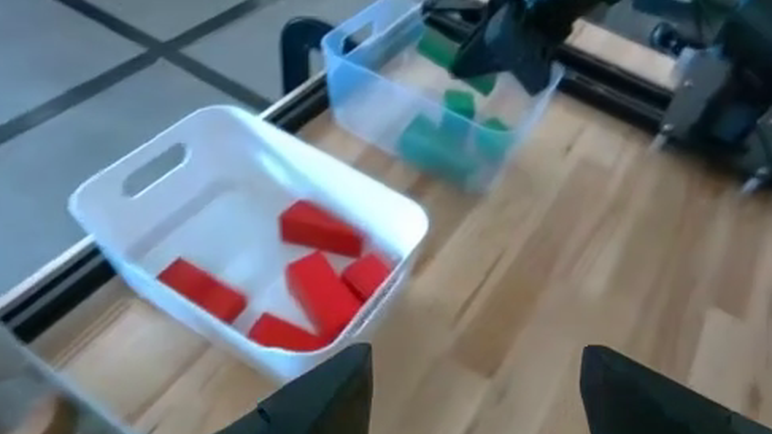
Input: In this photo, would you say the red block at (313, 229) is down or up from the green block at (493, 139)?
Output: down
Input: Going by the image alone, is the red block at (313, 229) on the right or the left of the green block at (493, 139)?
Output: left
